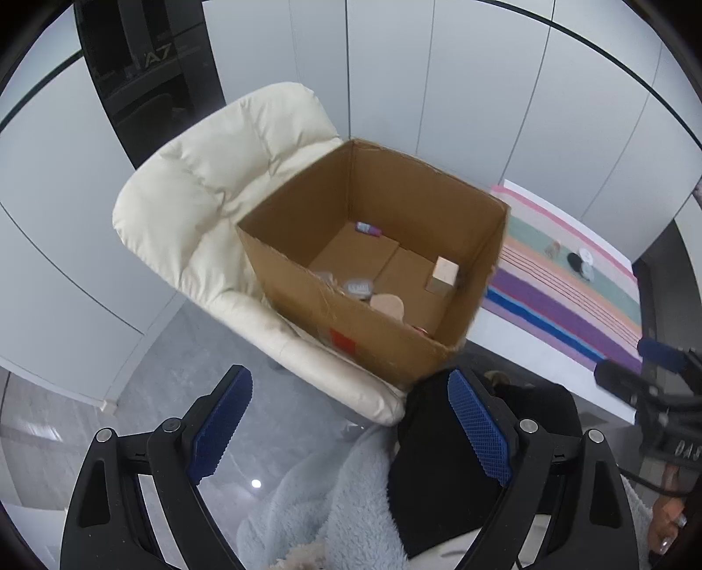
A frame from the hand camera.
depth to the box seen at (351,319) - 0.305 metres
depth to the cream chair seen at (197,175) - 0.384 metres
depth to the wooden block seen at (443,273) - 0.474 metres
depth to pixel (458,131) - 1.031 metres
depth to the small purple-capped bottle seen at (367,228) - 0.565 metres
